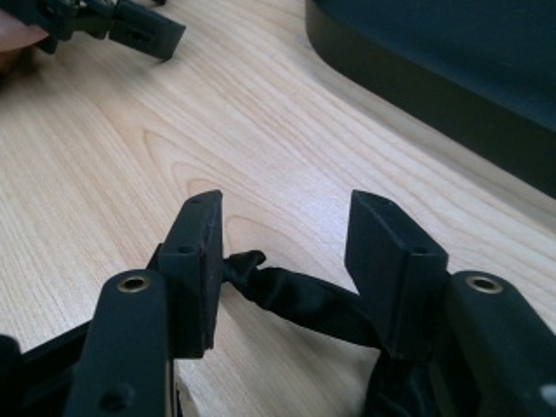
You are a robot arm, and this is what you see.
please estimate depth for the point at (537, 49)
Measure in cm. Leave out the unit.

20.2

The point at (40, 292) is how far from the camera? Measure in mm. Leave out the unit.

154

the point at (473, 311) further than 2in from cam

yes

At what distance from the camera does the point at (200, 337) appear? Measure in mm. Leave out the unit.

75

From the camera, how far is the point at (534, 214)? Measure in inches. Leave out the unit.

6.1

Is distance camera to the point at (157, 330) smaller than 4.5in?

yes

